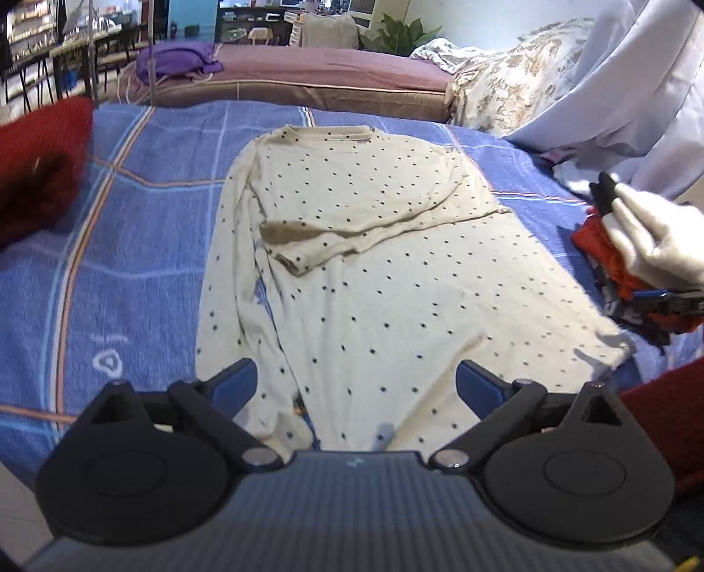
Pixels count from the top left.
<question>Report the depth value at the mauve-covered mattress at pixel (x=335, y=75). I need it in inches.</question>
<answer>Estimated at 36.5 in.</answer>
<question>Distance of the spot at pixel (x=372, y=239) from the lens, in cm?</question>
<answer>It's about 37.0 cm away.</answer>
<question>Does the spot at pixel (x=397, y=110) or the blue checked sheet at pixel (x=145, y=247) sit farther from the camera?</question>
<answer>My answer is the spot at pixel (x=397, y=110).</answer>
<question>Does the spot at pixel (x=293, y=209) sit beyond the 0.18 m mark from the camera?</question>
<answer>Yep</answer>
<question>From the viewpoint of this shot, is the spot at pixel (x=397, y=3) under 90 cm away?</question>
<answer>Nope</answer>
